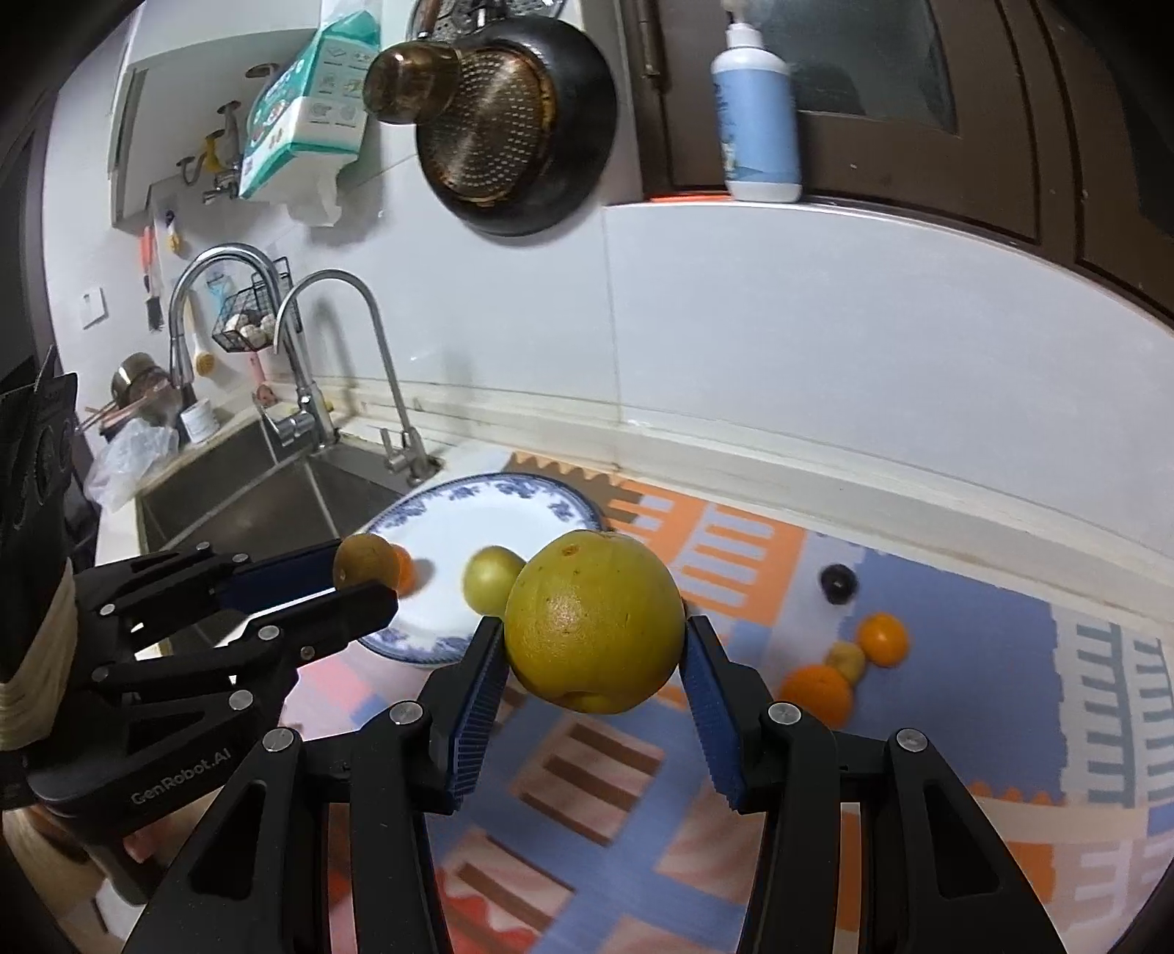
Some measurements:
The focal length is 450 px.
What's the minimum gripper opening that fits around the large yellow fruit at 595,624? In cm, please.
Around 5 centimeters, I'd say.

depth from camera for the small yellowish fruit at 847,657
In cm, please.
I'd say 21 centimeters.

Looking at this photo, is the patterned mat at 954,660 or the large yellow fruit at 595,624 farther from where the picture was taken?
The more distant is the patterned mat.

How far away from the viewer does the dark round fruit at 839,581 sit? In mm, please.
The depth is 265 millimeters.

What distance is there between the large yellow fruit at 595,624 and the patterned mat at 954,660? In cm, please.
27 centimeters

